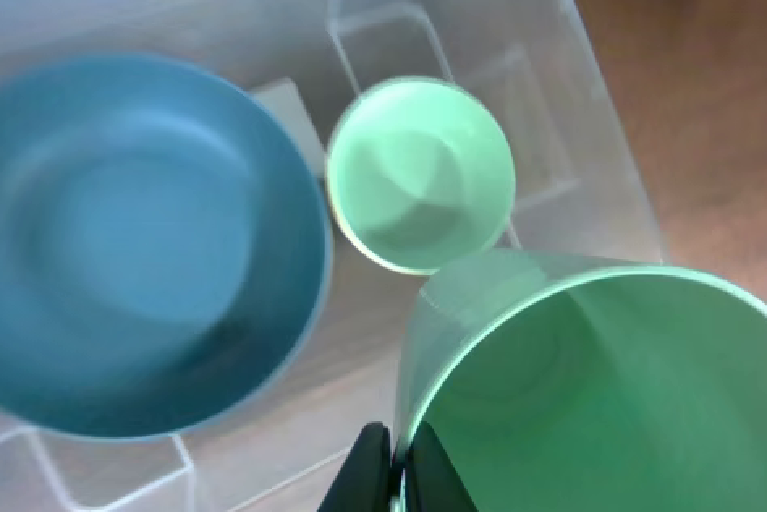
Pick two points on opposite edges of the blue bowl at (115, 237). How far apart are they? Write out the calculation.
Physical size ≈ 19.6 cm
Edges: (29, 74), (202, 420)
Size in the image = √((202 - 29)² + (420 - 74)²) = 387 px
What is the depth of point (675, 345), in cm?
14.0
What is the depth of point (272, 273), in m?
0.329
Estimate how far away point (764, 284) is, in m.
0.487
